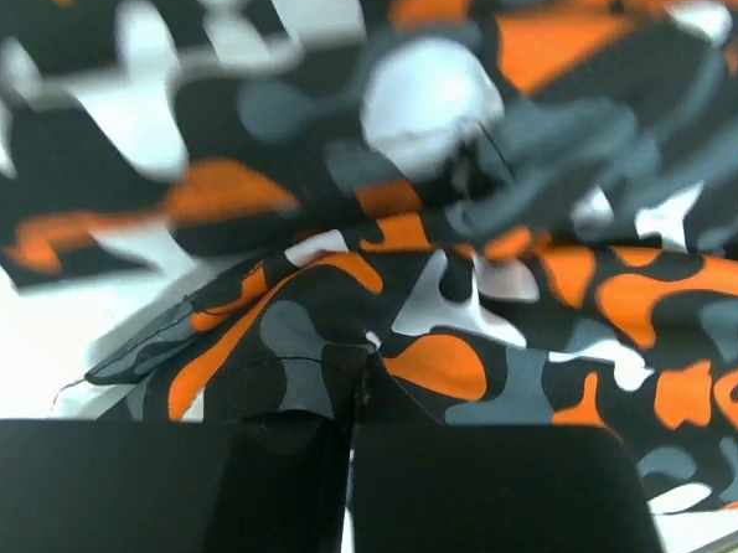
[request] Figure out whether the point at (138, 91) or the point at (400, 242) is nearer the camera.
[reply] The point at (138, 91)
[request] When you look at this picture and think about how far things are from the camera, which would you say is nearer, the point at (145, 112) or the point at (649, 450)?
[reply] The point at (145, 112)
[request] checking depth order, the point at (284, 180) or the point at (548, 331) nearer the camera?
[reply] The point at (284, 180)
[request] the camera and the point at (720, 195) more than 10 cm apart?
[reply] Yes
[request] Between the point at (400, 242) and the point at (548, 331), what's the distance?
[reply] Approximately 6.1 cm
